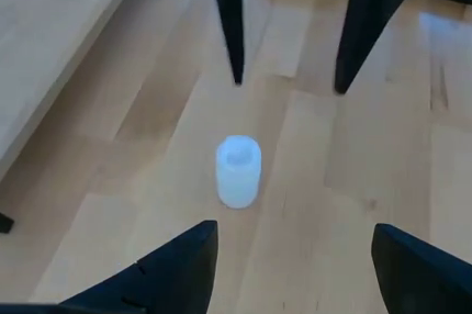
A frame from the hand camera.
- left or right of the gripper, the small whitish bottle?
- left
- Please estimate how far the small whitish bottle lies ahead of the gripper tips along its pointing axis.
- 13.5 centimeters
